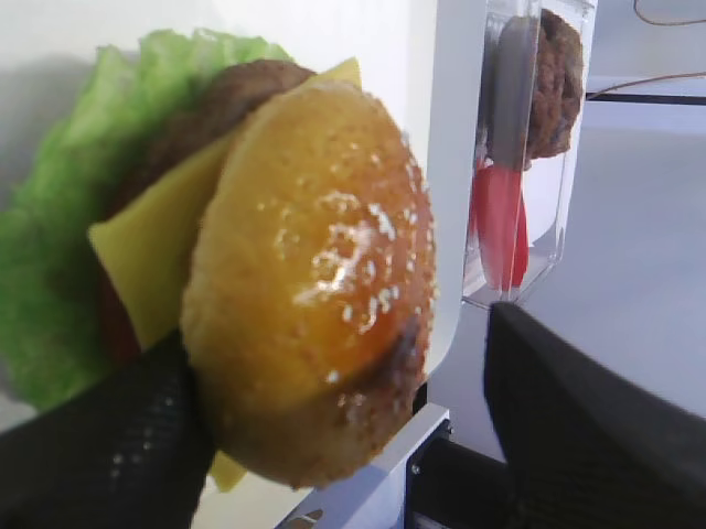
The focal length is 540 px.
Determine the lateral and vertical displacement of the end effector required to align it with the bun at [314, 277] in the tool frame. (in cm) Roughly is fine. left 1, up 3
